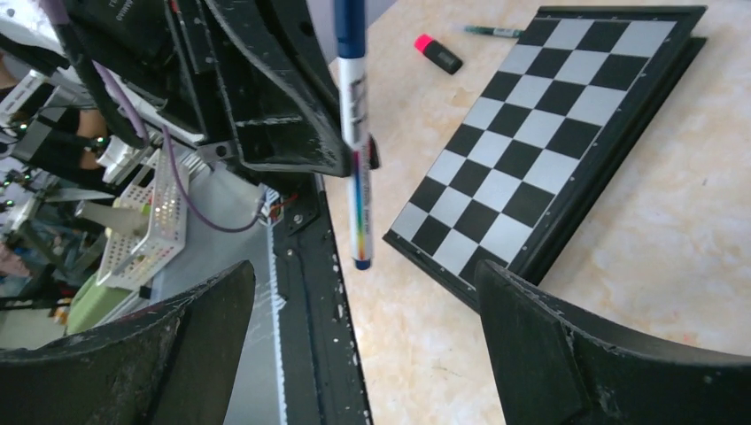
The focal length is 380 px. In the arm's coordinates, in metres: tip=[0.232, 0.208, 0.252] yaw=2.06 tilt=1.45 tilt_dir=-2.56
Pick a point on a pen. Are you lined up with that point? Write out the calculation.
Pen: pixel (356, 150)
Spot straight below the gripper: (540, 363)
Offset right in the picture ≈ 0.008 m (as if seen from straight overhead; perspective puts the point's pixel left of the landing spot)
Offset up in the picture ≈ 0.043 m
Picture right, in the arm's axes = (cos(yaw), sin(yaw)) = (cos(2.06), sin(2.06)) = (-0.470, 0.883)
Picture up, in the arm's axes = (-sin(yaw), cos(yaw)) = (-0.883, -0.470)
Move = offset right · picture right + offset up · picture up = 0.008 · (-0.470, 0.883) + 0.043 · (-0.883, -0.470) = (-0.042, -0.013) m
New position = tip + move = (0.232, 0.208) + (-0.042, -0.013) = (0.190, 0.195) m
Distance to move = √((-0.042)² + (-0.013)²) = 0.044 m
Lined up (within 0.02 m)? 0.044 ≥ 0.02, so no
